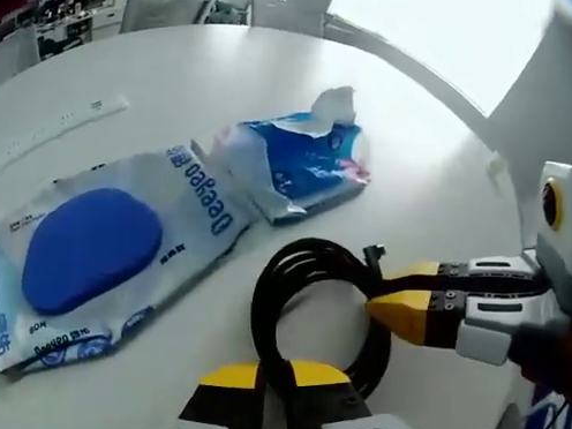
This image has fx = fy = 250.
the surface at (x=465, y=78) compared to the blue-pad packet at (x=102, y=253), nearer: the blue-pad packet at (x=102, y=253)
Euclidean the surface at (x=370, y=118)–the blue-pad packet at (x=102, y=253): 15.1 inches
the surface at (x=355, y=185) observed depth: 9.3 inches
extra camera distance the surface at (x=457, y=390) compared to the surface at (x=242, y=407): 2.9 inches
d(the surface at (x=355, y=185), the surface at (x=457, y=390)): 8.8 inches
